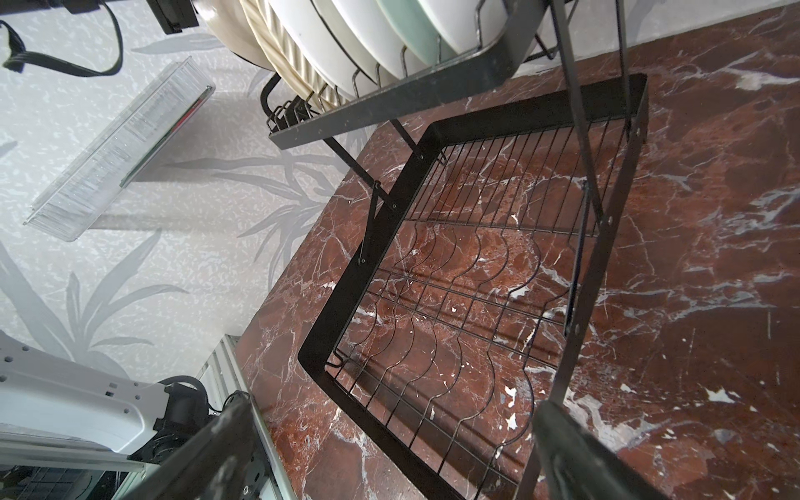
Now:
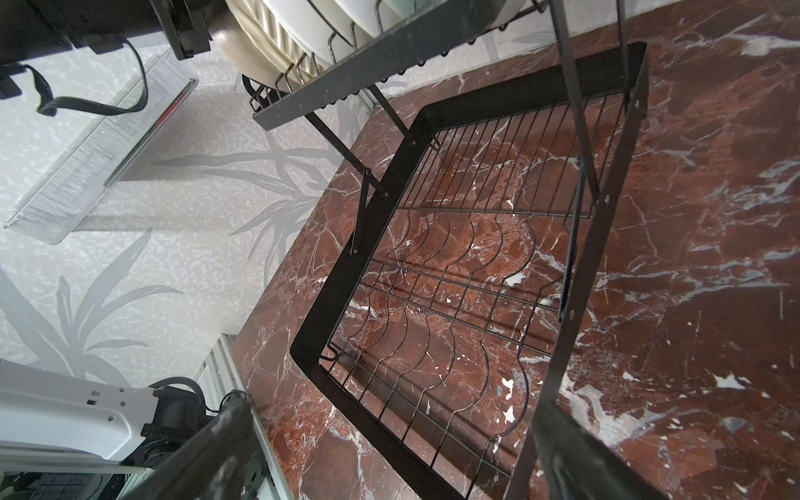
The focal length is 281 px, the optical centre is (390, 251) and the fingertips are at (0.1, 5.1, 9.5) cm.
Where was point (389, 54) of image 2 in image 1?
[412, 95]
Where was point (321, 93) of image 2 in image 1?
[341, 122]
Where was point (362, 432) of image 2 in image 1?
[369, 435]
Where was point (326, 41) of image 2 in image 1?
[350, 77]
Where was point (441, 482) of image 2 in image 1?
[445, 486]
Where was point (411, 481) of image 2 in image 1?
[418, 483]
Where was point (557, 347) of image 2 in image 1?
[562, 360]
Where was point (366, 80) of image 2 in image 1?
[387, 115]
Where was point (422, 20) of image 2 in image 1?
[447, 71]
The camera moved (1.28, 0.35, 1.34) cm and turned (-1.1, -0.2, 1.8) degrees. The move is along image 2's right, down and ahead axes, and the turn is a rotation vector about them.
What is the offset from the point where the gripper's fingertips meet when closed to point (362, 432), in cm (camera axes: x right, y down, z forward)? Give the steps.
Same point in image 1: (369, 435)
Lens distortion: small
Without the rotation = (369, 435) rotated by (1.1, 0.2, -1.8) degrees = (376, 428)
Shift in x = 376 - 362 = 14 px
Pixels from centre = 376 - 390 = -14 px
Depth = (focal length × move right - pixels from centre × move ahead) / shift = (281 × 1.28 - (-14) × 1.34) / 14 = (359.68 - (-18.76)) / 14 = 378.44 / 14 = 27.0 cm
Right of the camera ≈ -2.7 cm
Down from the camera ≈ 16.2 cm
Offset = (right, down, depth) - fingertips = (-2.7, 16.2, 27.0) - (0.1, 5.1, 9.5) = (-2.8, 11.1, 17.5) cm
Between the fingers? no
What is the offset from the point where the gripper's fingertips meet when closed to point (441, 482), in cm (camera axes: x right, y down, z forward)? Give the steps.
Same point in image 1: (445, 486)
Lens distortion: small
Without the rotation = (445, 486) rotated by (1.1, 0.2, -1.8) degrees = (452, 475)
Shift in x = 452 - 441 = 11 px
Pixels from centre = 452 - 390 = 62 px
Depth = (focal length × move right - pixels from centre × move ahead) / shift = (281 × 1.28 - 62 × 1.34) / 11 = (359.68 - 83.08) / 11 = 276.6 / 11 = 25.1 cm
Right of the camera ≈ 4.5 cm
Down from the camera ≈ 19.2 cm
Offset = (right, down, depth) - fingertips = (4.5, 19.2, 25.1) - (0.1, 5.1, 9.5) = (4.4, 14.1, 15.6) cm
Between the fingers? no
